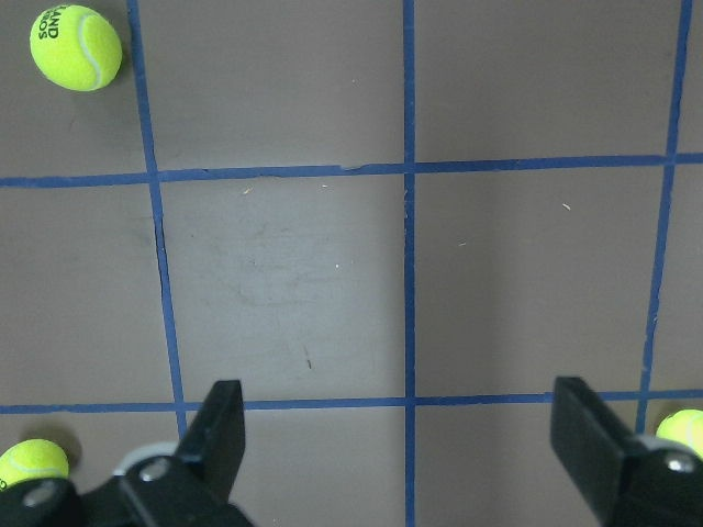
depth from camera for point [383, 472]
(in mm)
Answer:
Somewhere near 550 millimetres.
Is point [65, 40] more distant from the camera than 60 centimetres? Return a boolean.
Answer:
False
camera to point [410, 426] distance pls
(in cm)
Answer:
53.7 centimetres.
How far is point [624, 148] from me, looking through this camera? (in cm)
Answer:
47.0 centimetres, roughly.
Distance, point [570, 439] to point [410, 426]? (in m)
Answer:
Best guess: 0.425 metres.
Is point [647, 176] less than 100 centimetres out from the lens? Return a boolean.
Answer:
True
